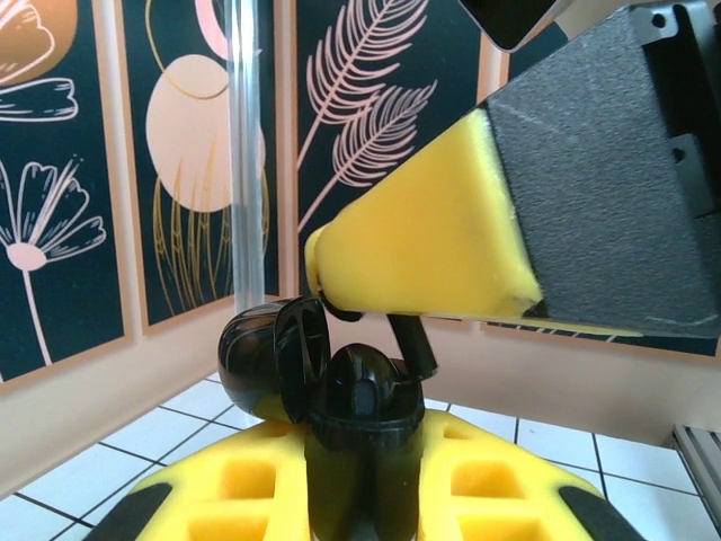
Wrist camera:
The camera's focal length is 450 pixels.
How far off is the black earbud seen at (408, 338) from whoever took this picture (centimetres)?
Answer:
Approximately 8.8cm
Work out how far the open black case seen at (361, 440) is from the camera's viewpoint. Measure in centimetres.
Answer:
Approximately 6.9cm
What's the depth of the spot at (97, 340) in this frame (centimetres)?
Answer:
Approximately 59.2cm
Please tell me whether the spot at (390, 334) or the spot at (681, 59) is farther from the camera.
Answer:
The spot at (390, 334)
